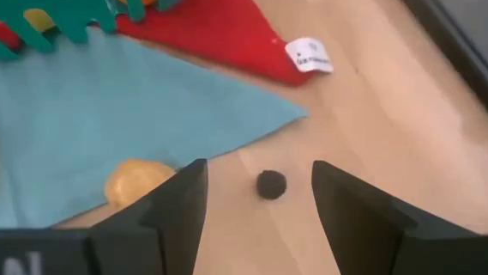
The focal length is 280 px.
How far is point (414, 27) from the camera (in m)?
0.297
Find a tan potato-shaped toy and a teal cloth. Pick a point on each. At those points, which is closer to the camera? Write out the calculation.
Tan potato-shaped toy: at (139, 174), depth ~ 18.6 cm
Teal cloth: at (78, 108), depth ~ 22.4 cm
Compare the depths: 18.6 < 22.4
Answer: tan potato-shaped toy
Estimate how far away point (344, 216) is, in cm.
8.1
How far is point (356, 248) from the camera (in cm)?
7.5
